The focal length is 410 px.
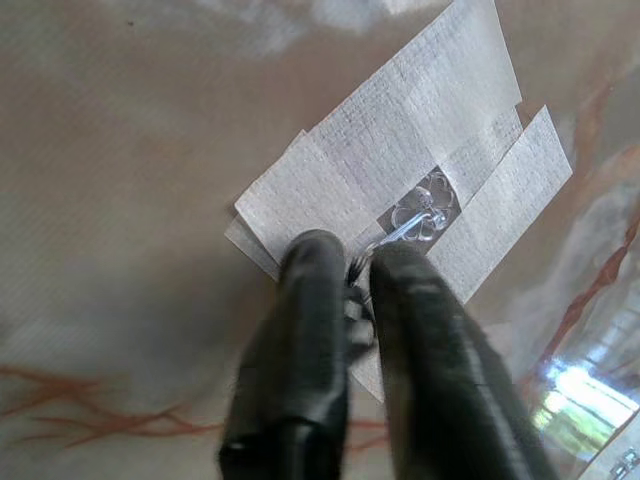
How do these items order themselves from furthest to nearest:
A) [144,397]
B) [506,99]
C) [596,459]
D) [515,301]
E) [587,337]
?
1. [596,459]
2. [587,337]
3. [515,301]
4. [506,99]
5. [144,397]

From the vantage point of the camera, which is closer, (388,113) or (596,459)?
(388,113)

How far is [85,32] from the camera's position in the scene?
7.3cm

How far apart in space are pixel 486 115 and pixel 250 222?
7.9 cm

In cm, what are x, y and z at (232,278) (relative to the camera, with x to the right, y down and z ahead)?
(-2.2, 1.1, 10.3)

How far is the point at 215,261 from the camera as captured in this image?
0.100 metres

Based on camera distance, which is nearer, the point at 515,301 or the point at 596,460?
the point at 515,301

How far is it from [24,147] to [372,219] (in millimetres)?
83

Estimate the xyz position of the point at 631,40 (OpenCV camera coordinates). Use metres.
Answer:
(0.106, -0.065, 0.137)

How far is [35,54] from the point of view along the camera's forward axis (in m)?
0.070

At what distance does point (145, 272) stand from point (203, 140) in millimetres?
33

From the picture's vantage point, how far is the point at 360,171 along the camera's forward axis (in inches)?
4.38

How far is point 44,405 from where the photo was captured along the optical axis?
93 millimetres

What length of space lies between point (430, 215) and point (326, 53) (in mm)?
59

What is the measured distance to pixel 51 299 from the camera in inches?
3.37

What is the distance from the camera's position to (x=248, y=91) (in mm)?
91

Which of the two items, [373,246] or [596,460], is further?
[596,460]

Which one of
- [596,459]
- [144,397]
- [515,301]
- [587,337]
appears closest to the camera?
[144,397]

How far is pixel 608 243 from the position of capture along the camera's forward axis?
0.173 meters

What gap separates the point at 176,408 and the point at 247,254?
0.047 metres

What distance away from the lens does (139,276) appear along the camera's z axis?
0.092 meters

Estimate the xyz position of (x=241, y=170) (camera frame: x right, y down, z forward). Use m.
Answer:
(-0.018, -0.015, 0.096)
